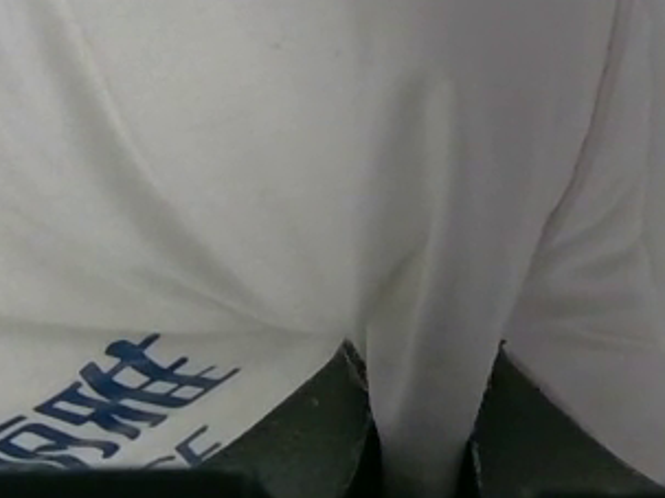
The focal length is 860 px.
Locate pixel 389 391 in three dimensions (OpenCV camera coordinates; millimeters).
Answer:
(7, 16, 99)

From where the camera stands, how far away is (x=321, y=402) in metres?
0.10

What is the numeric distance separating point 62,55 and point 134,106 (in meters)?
0.03

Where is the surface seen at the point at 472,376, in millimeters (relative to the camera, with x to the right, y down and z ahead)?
(17, 15, 102)

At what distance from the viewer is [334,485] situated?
73mm

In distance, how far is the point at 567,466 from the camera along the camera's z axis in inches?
3.02

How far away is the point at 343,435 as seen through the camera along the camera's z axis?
3.42 inches

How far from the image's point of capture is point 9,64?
0.26 metres

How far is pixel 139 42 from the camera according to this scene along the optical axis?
24.6 cm

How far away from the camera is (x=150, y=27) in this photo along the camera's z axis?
0.805 ft

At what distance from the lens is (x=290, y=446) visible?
0.276 ft

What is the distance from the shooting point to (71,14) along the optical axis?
0.25 meters

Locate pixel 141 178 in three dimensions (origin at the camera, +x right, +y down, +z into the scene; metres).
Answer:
(-0.051, -0.019, 0.241)
